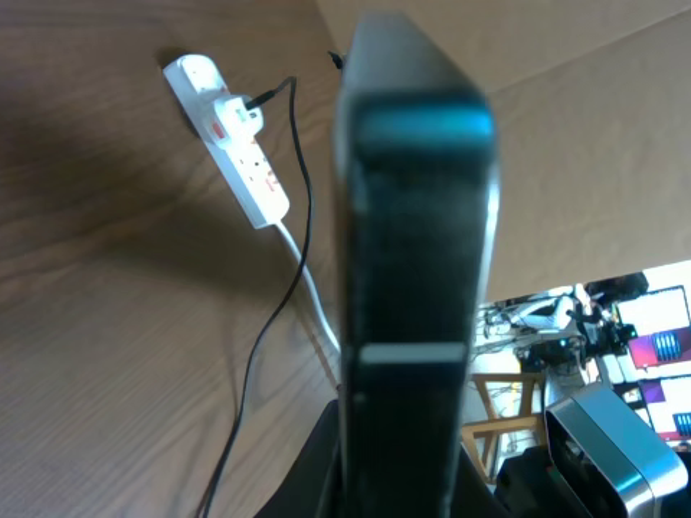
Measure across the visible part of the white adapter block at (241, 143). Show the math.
True span ≈ 20.4 cm
Edge pixels: (189, 55), (284, 214)
Span in the image = √((284 − 189)² + (214 − 55)²) = 185 px
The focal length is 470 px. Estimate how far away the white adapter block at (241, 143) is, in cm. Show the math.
Depth = focal length × true span ÷ span in the image = 470 × 20.4 ÷ 185 = 51.8 cm
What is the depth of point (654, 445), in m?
0.165
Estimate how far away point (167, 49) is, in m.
0.519
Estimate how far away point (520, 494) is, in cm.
21.1
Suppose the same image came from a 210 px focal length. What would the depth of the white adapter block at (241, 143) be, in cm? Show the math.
Depth = focal length × true span ÷ span in the image = 210 × 20.4 ÷ 185 = 23.2 cm
